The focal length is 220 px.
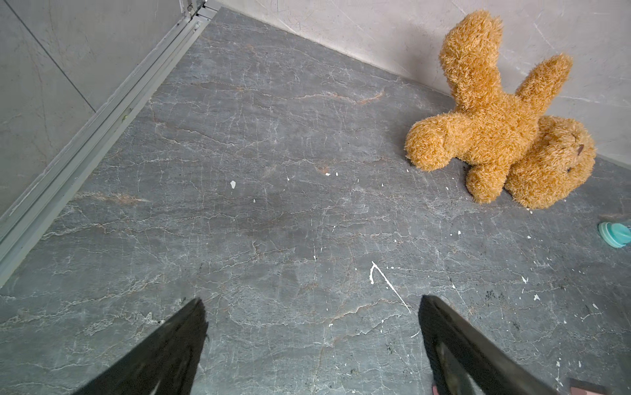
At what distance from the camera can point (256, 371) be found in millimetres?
206

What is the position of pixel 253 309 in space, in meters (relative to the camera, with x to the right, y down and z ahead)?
(-0.063, 0.116, 0.227)

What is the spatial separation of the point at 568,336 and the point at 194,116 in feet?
1.89

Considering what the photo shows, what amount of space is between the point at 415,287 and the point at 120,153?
391 mm

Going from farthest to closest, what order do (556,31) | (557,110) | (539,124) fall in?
(557,110) > (556,31) > (539,124)

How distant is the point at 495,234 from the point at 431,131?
0.19m

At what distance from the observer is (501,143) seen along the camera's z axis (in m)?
0.34

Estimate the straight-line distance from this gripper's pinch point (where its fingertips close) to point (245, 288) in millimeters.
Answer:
163

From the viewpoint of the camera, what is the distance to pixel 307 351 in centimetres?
22.2

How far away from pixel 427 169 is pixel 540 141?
183 millimetres

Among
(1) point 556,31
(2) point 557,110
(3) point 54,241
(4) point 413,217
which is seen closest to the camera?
(3) point 54,241

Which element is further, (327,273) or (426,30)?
(426,30)

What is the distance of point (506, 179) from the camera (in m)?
0.37

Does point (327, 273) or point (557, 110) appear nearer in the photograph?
point (327, 273)

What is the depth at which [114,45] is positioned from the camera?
324 mm

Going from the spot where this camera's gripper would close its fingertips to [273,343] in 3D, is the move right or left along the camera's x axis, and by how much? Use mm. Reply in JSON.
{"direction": "left", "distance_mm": 41}

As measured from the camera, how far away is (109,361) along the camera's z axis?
0.617ft

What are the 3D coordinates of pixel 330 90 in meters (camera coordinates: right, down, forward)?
(0.027, -0.164, 0.391)

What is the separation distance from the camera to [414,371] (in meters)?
0.24

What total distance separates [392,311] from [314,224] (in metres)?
0.13

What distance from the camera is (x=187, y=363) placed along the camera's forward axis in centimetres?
8.4

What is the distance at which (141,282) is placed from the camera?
8.48 inches

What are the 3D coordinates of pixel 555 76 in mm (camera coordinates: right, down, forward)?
(342, -150, 312)

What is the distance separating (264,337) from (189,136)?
0.24 m

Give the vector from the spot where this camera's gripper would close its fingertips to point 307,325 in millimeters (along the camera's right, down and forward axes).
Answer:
(-8, 84, 136)

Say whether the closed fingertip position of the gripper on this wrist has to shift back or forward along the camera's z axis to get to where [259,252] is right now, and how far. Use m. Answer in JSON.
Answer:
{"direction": "forward", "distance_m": 0.156}

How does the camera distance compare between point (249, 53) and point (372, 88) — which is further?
point (372, 88)
